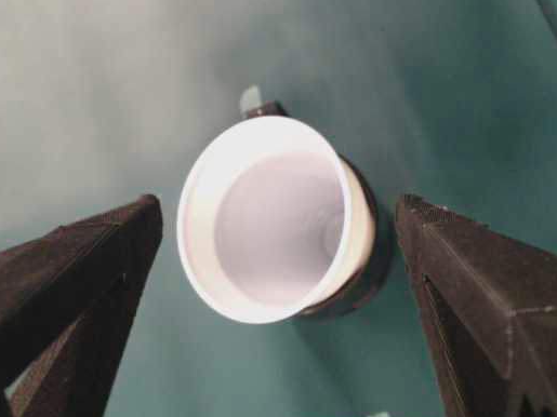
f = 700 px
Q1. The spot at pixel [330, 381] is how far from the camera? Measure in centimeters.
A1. 33.9 cm

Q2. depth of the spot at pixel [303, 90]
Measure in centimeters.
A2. 37.6 cm

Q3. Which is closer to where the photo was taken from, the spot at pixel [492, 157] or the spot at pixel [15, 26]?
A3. the spot at pixel [492, 157]

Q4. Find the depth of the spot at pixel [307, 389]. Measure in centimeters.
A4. 34.2 cm

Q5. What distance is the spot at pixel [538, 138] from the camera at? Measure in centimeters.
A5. 33.5 cm

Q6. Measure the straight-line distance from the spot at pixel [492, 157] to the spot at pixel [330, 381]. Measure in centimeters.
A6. 13.5 cm

